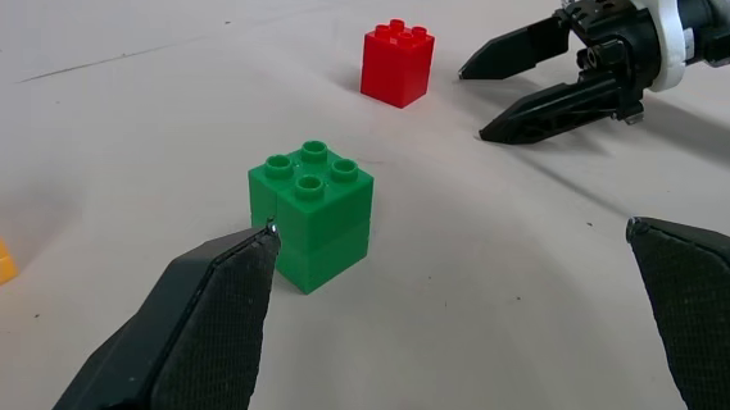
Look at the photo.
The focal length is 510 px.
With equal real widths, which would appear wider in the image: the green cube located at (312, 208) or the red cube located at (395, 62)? The green cube
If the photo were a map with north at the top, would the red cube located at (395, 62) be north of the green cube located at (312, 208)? Yes
